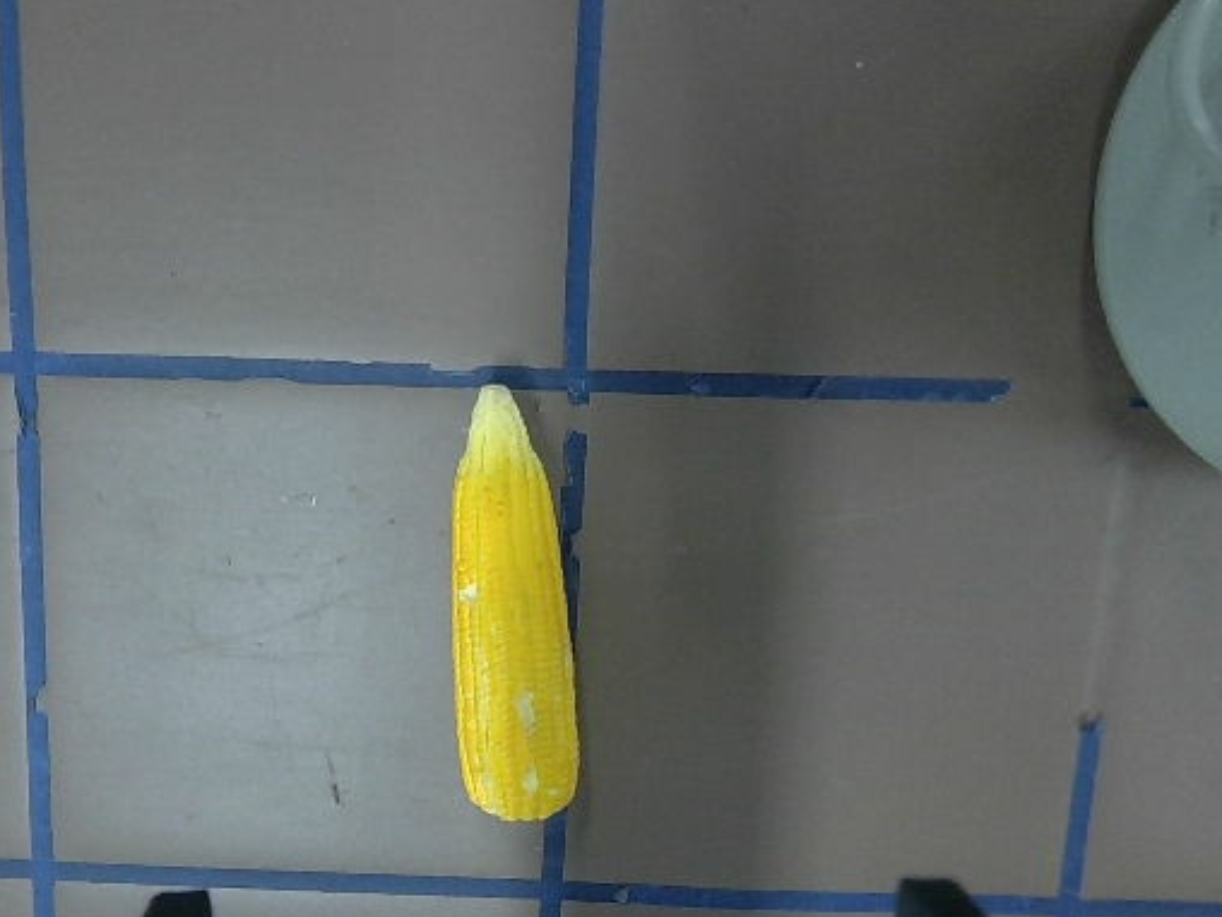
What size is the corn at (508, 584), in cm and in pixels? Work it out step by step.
Real size: about 18.3 cm
Edge pixels: (496, 385), (523, 820)
Apparent size = sqrt((523 - 496)^2 + (820 - 385)^2) = 436 px
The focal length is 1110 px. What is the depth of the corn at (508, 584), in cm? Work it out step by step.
Distance from the camera = focal length * real size / apparent size = 1110 * 18.3 / 436 = 46.6 cm
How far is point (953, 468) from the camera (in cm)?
48.1
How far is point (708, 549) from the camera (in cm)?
49.1
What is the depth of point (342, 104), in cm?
45.9
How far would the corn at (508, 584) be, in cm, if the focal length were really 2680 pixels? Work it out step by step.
Distance from the camera = focal length * real size / apparent size = 2680 * 18.3 / 436 = 112.5 cm
